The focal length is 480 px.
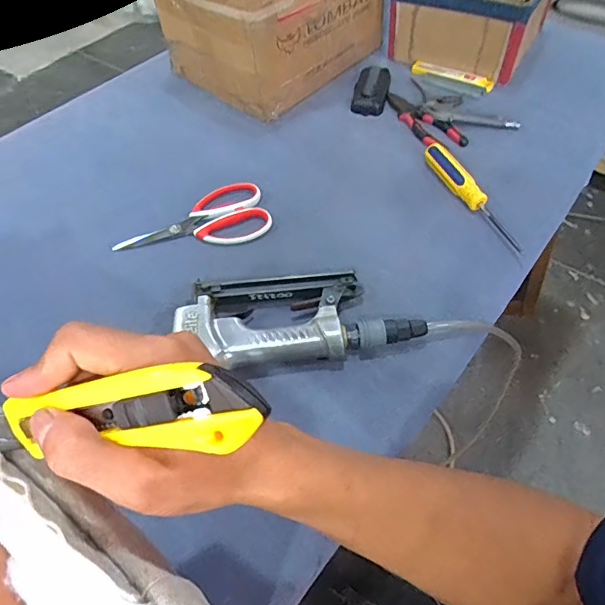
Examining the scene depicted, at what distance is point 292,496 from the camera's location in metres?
0.241

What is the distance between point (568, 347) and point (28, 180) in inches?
51.33

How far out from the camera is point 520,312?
1.383m

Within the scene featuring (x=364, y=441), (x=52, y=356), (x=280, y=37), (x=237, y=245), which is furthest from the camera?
(x=280, y=37)

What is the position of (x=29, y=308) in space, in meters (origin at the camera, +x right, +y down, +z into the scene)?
(-0.316, 0.006, 0.562)

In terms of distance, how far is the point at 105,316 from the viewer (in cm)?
55.7

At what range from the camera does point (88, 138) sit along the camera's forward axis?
2.453 feet

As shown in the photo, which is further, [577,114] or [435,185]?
[577,114]

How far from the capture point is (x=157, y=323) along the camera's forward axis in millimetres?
524

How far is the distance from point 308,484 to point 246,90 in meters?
0.621

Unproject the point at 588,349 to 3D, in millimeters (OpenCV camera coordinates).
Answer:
(776, 126, 1276)

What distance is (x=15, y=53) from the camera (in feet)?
7.647

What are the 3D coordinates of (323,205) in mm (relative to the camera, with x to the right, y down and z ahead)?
(28, -128, 624)

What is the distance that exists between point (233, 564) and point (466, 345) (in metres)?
0.299

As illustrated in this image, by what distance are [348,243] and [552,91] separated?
50.4 centimetres

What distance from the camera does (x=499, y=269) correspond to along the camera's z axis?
0.556 m

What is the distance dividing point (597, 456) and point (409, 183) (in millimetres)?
917

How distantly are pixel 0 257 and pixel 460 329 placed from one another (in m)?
0.565

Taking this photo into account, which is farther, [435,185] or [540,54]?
[540,54]

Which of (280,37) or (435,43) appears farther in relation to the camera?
(435,43)

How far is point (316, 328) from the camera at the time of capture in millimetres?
474

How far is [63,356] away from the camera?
0.217 metres

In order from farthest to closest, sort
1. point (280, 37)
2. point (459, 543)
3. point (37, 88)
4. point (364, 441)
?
1. point (37, 88)
2. point (280, 37)
3. point (364, 441)
4. point (459, 543)
